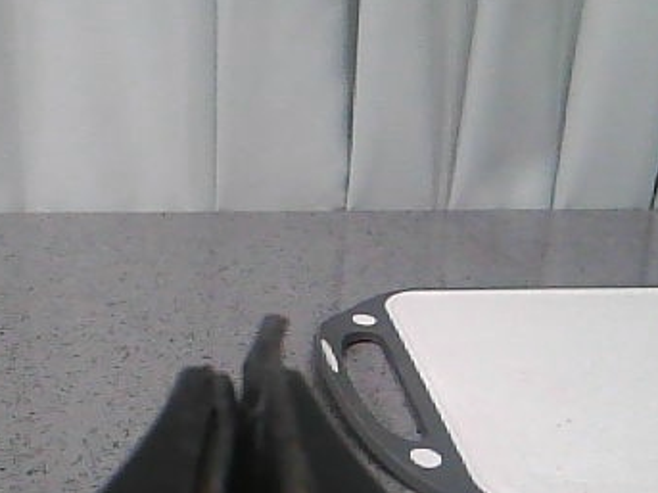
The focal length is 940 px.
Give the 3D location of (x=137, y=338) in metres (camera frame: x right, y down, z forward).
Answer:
(-0.118, 0.057, 0.572)

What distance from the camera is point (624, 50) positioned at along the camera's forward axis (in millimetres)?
806

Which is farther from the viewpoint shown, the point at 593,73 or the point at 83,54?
the point at 593,73

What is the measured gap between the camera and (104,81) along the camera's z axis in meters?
0.742

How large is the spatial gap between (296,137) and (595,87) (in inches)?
10.11

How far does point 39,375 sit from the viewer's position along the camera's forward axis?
52.2cm

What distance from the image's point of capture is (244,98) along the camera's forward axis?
76.2 centimetres

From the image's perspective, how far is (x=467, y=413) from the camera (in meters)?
0.506

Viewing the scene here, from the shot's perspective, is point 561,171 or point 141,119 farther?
point 561,171

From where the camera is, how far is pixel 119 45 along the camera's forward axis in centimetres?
73.2

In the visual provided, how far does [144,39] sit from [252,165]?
0.137m

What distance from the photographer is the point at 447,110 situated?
80.4 cm

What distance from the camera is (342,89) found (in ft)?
2.546

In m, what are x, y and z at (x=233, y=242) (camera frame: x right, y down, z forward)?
(-0.075, -0.003, 0.730)

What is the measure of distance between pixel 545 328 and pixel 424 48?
10.80 inches

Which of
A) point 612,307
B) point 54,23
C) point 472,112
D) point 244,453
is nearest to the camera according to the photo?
point 244,453

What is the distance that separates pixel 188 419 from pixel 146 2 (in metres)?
0.663

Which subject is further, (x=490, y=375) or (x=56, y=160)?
(x=56, y=160)

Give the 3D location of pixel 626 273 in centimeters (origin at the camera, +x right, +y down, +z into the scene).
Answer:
(21.8, 1.9, 72.0)

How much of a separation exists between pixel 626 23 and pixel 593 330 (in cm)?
31.1

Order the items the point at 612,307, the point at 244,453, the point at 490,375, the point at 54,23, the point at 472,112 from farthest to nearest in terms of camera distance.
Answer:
the point at 472,112, the point at 54,23, the point at 612,307, the point at 490,375, the point at 244,453

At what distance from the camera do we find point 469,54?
2.599ft

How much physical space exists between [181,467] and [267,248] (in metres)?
0.630
